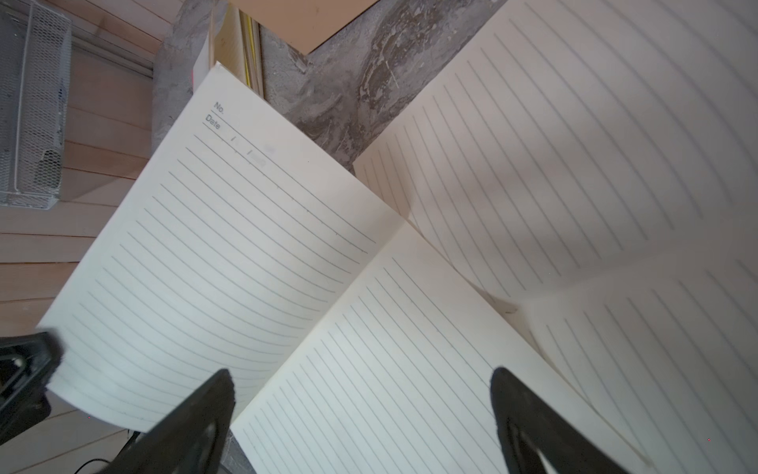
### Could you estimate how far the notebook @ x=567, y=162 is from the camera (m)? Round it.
0.13 m

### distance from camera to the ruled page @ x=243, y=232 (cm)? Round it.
16 cm

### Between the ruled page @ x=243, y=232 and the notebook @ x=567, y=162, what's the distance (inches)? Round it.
7 in

